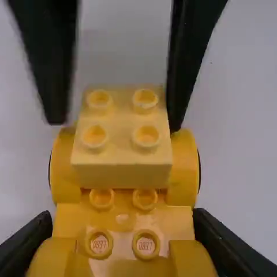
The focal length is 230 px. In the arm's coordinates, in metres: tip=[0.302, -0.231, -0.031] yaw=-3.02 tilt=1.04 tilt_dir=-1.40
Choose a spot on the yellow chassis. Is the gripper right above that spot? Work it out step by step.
Yellow chassis: pixel (122, 222)
Spot straight below the gripper: (122, 222)
Error right in the picture: about 0.001 m
Error up in the picture: about -0.003 m
Picture right, in the arm's axes = (cos(yaw), sin(yaw)) = (cos(-3.02), sin(-3.02)) = (-0.993, -0.121)
Picture up, in the arm's axes = (-sin(yaw), cos(yaw)) = (0.121, -0.993)
Move = error right * picture right + error up * picture up = 0.001 * (-0.993, -0.121) + (-0.003) * (0.121, -0.993) = (-0.001, 0.003) m
Goal = tip + move = (0.302, -0.231) + (-0.001, 0.003) = (0.301, -0.228) m
Distance to move = sqrt((-0.001)^2 + 0.003^2) = 0.003 m
Lined up (within 0.02 m)? 0.003 < 0.02, so yes
